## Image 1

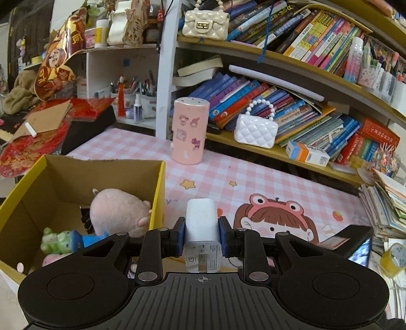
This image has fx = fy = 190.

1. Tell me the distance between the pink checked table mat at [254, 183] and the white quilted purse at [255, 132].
16cm
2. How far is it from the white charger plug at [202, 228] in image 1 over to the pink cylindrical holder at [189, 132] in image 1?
35cm
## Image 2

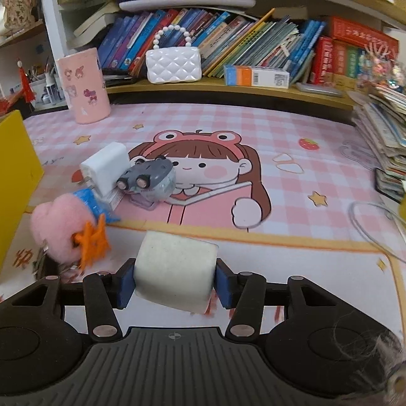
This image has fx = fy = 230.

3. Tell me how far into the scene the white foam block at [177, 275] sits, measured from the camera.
11cm
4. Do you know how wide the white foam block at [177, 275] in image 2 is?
4cm
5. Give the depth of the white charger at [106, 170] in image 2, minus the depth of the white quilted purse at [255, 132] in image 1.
-29cm
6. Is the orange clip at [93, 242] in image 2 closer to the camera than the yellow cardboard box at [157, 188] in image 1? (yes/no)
yes
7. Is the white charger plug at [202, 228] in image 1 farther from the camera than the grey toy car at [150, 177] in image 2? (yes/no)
no
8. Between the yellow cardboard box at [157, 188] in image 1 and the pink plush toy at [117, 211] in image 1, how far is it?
8cm
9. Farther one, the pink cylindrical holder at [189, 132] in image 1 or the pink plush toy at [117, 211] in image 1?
the pink cylindrical holder
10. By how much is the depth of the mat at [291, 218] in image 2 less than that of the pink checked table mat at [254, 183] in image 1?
25cm
